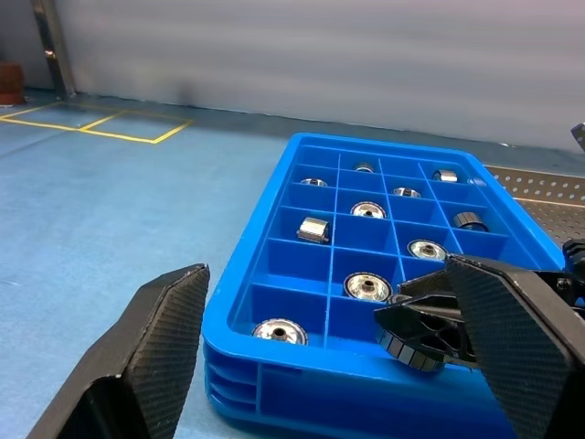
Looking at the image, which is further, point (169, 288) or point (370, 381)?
point (370, 381)

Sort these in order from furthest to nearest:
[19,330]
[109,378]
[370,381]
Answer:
[19,330]
[370,381]
[109,378]

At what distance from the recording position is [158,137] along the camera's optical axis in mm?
563

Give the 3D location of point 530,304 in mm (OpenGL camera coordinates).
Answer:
(46, -16, -69)

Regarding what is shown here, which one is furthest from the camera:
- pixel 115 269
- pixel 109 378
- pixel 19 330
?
pixel 115 269

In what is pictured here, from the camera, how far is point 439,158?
17.59 inches

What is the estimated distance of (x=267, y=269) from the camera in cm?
27.4

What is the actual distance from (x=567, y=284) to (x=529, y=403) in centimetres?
11.4

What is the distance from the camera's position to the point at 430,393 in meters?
0.147

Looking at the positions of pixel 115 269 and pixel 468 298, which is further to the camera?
pixel 115 269

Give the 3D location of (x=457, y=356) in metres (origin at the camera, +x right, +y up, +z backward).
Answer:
(0.062, -0.051, -0.136)

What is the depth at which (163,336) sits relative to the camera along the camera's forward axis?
0.072 meters

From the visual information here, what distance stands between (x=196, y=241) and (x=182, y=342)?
0.251 meters

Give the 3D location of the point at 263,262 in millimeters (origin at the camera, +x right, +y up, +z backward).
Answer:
(-20, -28, -259)

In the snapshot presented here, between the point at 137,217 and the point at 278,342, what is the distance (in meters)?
0.249

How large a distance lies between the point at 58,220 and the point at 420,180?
36.9cm

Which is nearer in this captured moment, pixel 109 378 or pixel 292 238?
pixel 109 378

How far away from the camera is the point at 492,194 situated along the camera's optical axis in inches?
13.90

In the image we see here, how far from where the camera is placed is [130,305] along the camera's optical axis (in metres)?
0.074

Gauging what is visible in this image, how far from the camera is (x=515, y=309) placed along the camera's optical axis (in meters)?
0.072

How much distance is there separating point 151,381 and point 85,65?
85.7 cm

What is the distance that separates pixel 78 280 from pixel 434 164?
39.2 cm

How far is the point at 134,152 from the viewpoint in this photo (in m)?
0.501
